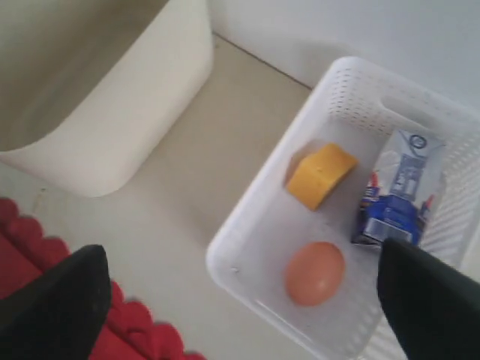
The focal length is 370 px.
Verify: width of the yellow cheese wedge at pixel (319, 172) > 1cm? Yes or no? yes
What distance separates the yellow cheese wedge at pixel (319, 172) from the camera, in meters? 0.313m
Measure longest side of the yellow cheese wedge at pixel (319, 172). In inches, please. 2.6in
